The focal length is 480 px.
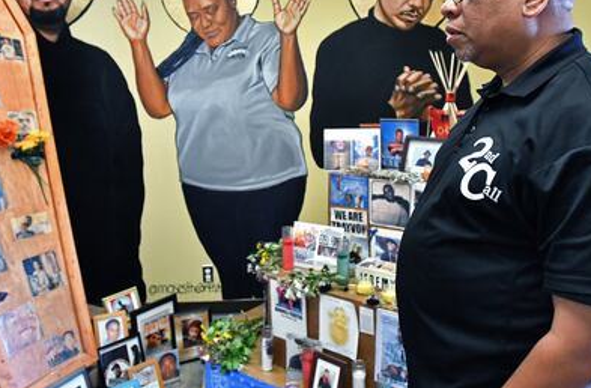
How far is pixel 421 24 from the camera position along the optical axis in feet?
9.76

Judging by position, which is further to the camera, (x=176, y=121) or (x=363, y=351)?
(x=176, y=121)

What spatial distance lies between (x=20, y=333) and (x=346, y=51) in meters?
2.35

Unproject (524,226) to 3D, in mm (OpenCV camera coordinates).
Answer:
(378, 51, 826)

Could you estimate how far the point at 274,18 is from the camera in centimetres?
291

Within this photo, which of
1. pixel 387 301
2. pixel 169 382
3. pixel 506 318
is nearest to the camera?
pixel 506 318

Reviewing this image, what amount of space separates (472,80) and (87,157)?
253 cm

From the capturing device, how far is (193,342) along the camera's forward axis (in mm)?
2939

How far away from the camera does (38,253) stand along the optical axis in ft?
7.64

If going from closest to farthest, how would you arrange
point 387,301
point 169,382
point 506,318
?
point 506,318 → point 387,301 → point 169,382

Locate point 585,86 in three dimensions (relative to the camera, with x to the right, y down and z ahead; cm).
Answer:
(47, -18, 79)

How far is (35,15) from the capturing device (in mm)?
2792

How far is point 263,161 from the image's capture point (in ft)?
10.0

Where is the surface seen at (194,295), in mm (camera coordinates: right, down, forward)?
(-680, 674, 3220)

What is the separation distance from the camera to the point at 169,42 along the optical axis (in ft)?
9.52

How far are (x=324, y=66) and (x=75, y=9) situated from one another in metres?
1.60

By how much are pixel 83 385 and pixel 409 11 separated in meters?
2.76

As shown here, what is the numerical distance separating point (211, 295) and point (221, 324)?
0.80 metres

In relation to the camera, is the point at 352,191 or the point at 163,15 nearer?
the point at 352,191

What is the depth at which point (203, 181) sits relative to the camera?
3.07 meters

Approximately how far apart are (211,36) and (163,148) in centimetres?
77

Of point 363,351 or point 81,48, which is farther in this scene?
point 81,48

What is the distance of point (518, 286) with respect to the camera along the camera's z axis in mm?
855
